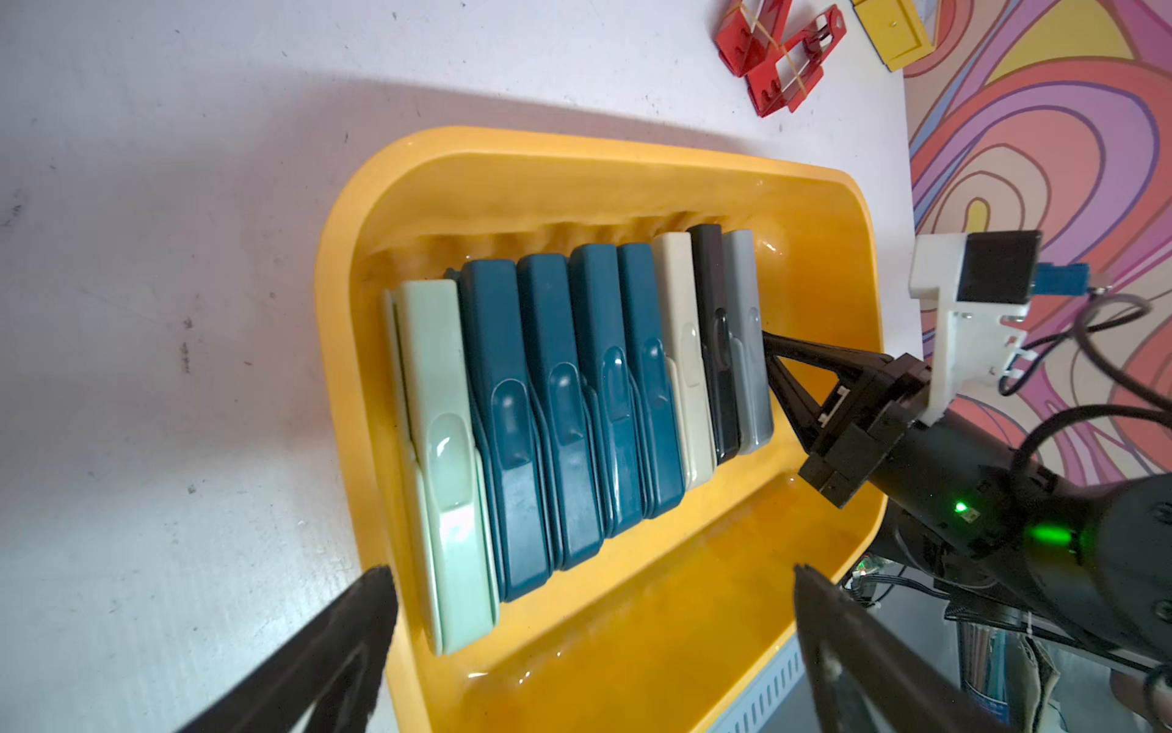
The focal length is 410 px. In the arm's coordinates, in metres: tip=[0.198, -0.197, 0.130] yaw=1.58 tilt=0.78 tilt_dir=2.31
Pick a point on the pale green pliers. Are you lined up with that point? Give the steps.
Pale green pliers: pixel (444, 444)
Where the gripper would land, going straight down: (464, 503)
Offset right in the image ≈ -0.008 m
Offset up in the image ≈ 0.022 m
Image right, in the arm's axes = (cos(yaw), sin(yaw)) = (cos(1.58), sin(1.58)) = (-0.009, 1.000)
Image up, in the arm's axes = (-sin(yaw), cos(yaw)) = (-1.000, -0.009)
Move = offset right · image right + offset up · image up = -0.008 · (-0.009, 1.000) + 0.022 · (-1.000, -0.009) = (-0.022, -0.008) m
Target = tip + move = (0.198, -0.197) + (-0.022, -0.008) = (0.176, -0.205) m
Distance to move = √((-0.022)² + (-0.008)²) = 0.023 m
Lined up (within 0.02 m)? 0.023 ≥ 0.02, so no
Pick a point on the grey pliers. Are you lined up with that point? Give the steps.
Grey pliers: pixel (747, 342)
Where the gripper would land, going straight down: (464, 503)
Offset right in the image ≈ 0.183 m
Offset up in the image ≈ 0.064 m
Image right, in the arm's axes = (cos(yaw), sin(yaw)) = (cos(1.58), sin(1.58)) = (-0.009, 1.000)
Image up, in the arm's axes = (-sin(yaw), cos(yaw)) = (-1.000, -0.009)
Move = offset right · image right + offset up · image up = 0.183 · (-0.009, 1.000) + 0.064 · (-1.000, -0.009) = (-0.066, 0.182) m
Target = tip + move = (0.198, -0.197) + (-0.066, 0.182) = (0.132, -0.015) m
Distance to move = √((-0.066)² + 0.182²) = 0.194 m
Lined up (within 0.02 m)? 0.194 ≥ 0.02, so no
